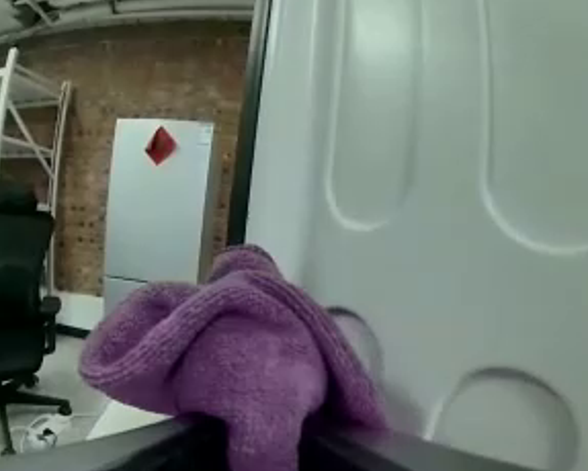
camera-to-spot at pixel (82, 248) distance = 194 centimetres.
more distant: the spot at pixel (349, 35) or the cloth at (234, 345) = The spot at pixel (349, 35).
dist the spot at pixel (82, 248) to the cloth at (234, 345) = 238 centimetres.
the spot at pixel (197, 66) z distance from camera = 192 centimetres.
